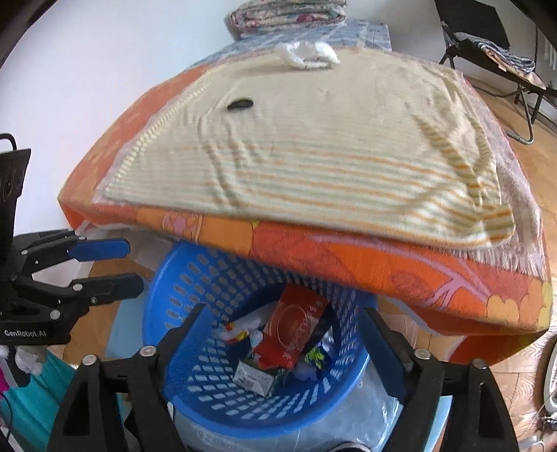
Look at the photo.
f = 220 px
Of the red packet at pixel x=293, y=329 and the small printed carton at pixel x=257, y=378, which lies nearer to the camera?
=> The small printed carton.
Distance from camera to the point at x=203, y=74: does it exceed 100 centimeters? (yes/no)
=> No.
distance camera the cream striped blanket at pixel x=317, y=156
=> 20.0 centimeters.
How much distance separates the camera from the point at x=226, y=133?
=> 25.5 centimeters.
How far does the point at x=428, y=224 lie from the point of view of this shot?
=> 14.0 centimeters.
